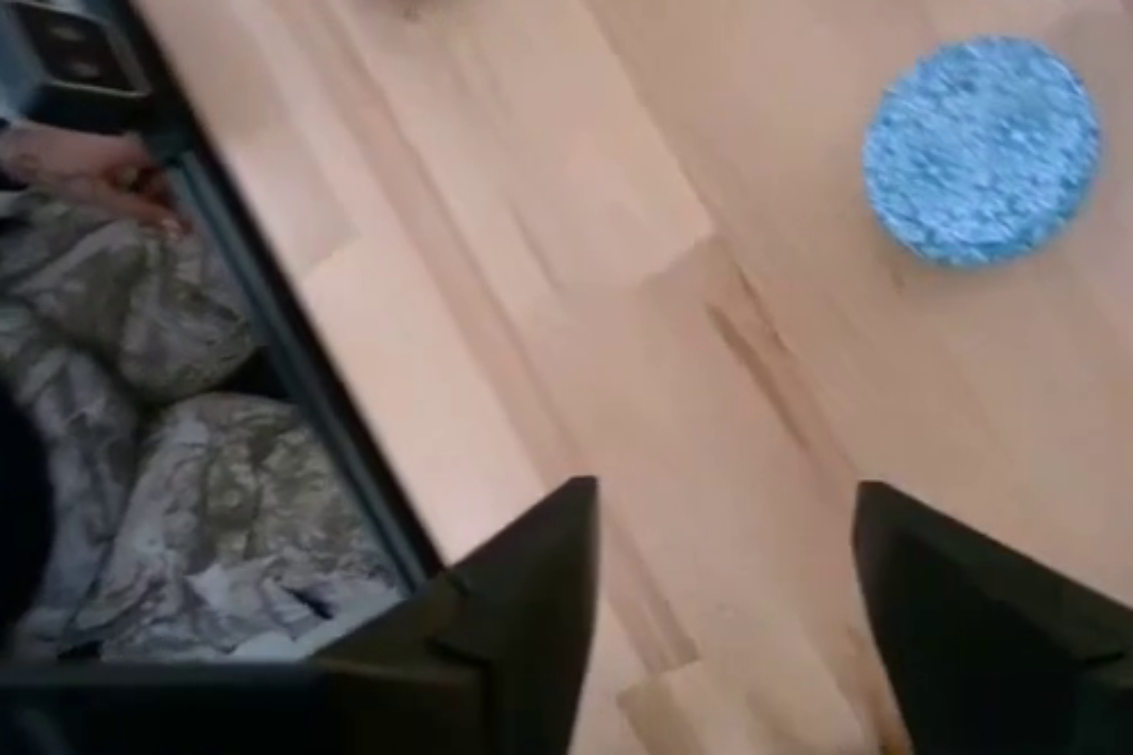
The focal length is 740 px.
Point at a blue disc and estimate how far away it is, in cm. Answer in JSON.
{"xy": [979, 153], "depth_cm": 19.9}
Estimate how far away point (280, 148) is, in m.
0.328
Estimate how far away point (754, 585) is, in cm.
28.4
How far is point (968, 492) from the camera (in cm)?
25.0
